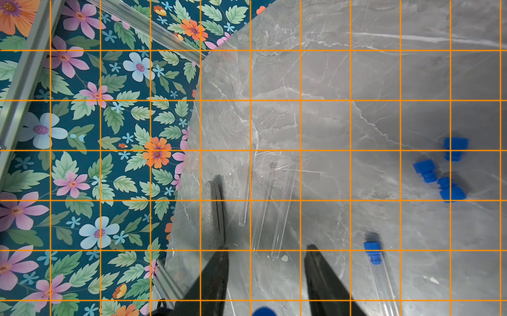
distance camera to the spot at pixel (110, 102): 55.9 cm
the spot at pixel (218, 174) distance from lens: 46.4 cm
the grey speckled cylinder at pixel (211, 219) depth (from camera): 38.6 cm
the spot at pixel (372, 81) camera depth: 23.9 cm
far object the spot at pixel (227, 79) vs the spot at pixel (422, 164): the spot at pixel (227, 79)
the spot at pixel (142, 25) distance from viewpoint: 59.0 cm
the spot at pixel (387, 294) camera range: 18.8 cm
